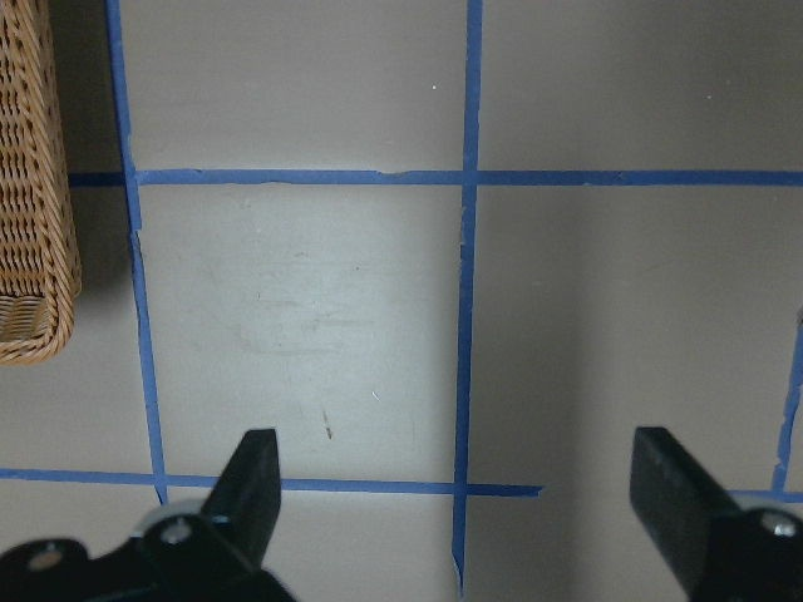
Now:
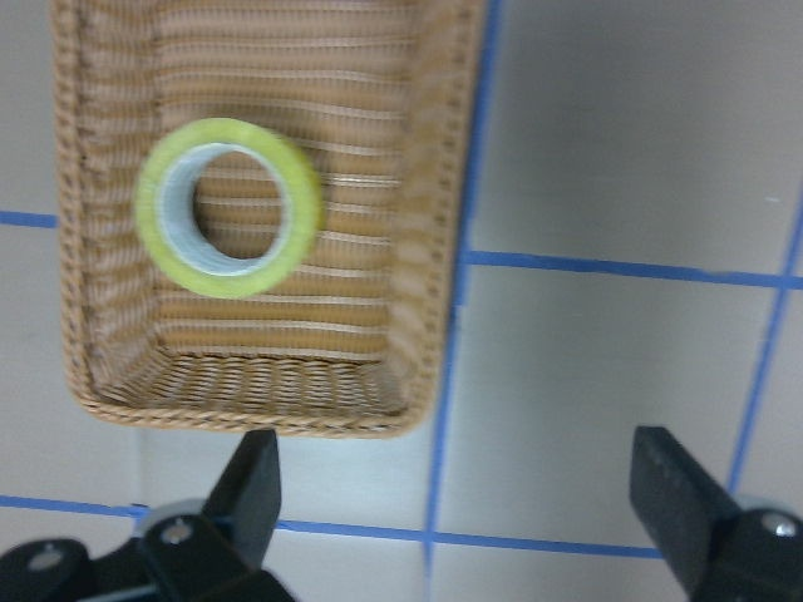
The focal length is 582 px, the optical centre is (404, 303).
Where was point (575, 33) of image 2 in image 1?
out of view
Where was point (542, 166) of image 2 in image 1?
[191, 73]
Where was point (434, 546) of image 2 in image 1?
[167, 487]
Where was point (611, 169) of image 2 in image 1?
[262, 69]
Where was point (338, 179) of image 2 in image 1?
out of view
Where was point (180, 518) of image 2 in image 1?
on the gripper
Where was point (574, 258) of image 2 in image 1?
[242, 168]
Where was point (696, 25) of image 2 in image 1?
out of view
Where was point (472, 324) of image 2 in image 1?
[153, 248]
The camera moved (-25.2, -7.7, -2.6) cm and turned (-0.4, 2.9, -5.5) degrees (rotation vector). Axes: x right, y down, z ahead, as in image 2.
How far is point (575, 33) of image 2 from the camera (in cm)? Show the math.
In image 1: out of view, so can't triangulate
Depth ≈ 40.6 cm
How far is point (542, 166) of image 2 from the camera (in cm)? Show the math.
In image 1: (191, 73)
Lens distortion: small
Without the rotation = (191, 73) rotated by (0.4, -2.9, 5.5) degrees = (180, 43)
Parallax in x = 180 − 542 = -362 px
Pixels from centre = 180 − 404 = -224 px
Depth = (focal length × move right − pixels from centre × move ahead) ÷ parallax = (582 × (-25.2) − (-224) × (-2.6)) ÷ (-362) = (-14666.4 − 582.4) ÷ (-362) = -15248.8 ÷ (-362) = 42.1 cm
